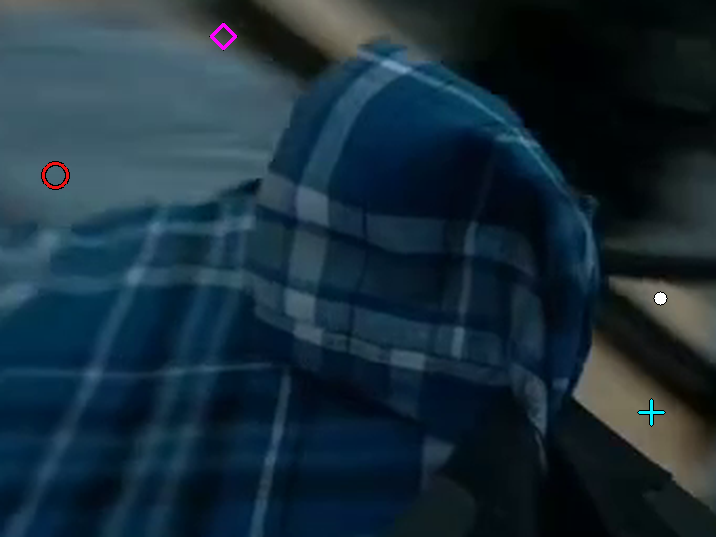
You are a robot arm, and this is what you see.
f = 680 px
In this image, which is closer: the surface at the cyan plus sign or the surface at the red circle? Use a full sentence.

Of the two, the surface at the cyan plus sign and the surface at the red circle, the one nearest the camera is the surface at the red circle.

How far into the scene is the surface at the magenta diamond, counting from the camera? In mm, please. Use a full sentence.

From the look of it, the surface at the magenta diamond is 614 mm from the camera.

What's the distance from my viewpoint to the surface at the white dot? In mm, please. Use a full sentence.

The surface at the white dot has a depth from the camera of 649 mm.

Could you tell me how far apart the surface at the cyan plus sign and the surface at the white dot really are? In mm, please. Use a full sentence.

The Euclidean distance from the surface at the cyan plus sign to the surface at the white dot measures 131 mm.

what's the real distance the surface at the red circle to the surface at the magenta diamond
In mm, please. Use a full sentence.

distance from the surface at the red circle to the surface at the magenta diamond is roughly 220 mm

